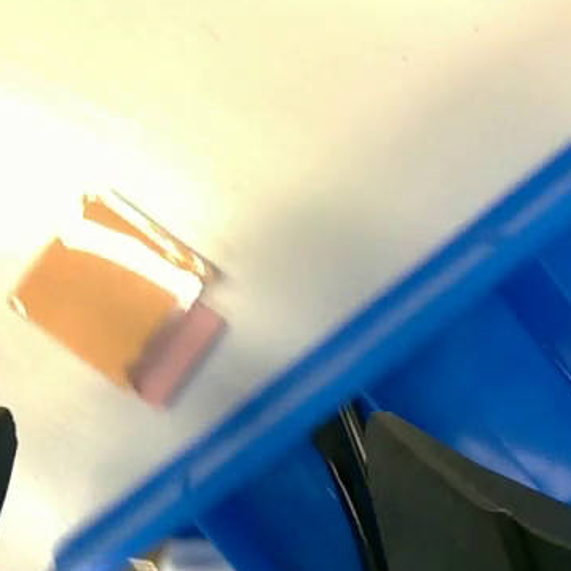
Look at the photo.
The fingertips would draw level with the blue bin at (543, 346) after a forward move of 4.2 in.
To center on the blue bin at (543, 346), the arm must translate right.
